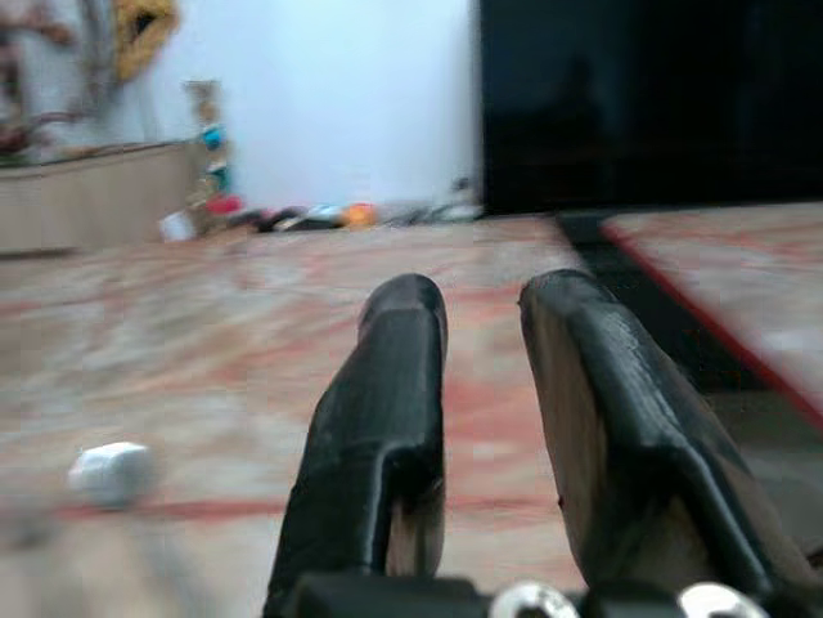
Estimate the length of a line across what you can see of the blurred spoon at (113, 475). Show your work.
Physical span: about 3.6 cm
Opposite edges: (113, 443), (113, 509)
Apparent span = 509 - 443 = 66 px
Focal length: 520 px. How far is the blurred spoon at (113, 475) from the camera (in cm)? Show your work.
Distance = focal length * physical span / apparent span = 520 * 3.6 / 66 = 28.4 cm
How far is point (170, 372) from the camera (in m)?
0.45
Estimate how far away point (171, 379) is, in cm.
44.2
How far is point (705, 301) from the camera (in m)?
0.53
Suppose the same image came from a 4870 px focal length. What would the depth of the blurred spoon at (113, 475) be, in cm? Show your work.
Distance = focal length * physical span / apparent span = 4870 * 3.6 / 66 = 265.6 cm
